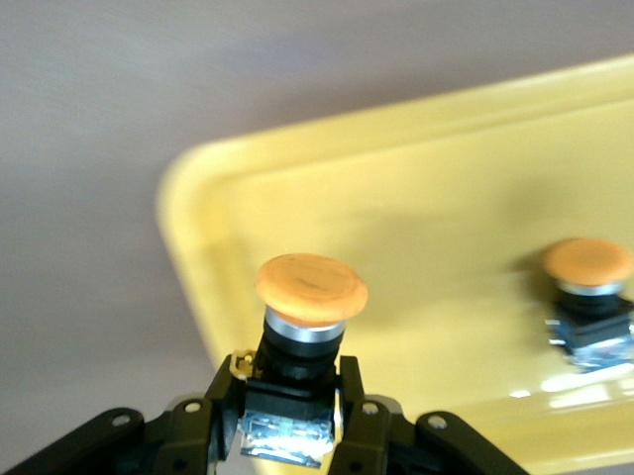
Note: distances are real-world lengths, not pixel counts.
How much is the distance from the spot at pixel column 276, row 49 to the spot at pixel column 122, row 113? ~8.5 centimeters
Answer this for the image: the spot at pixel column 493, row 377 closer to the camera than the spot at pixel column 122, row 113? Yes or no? no
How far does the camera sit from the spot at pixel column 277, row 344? ~13.4 centimeters
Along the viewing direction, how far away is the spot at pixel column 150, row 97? ~19.2 centimeters
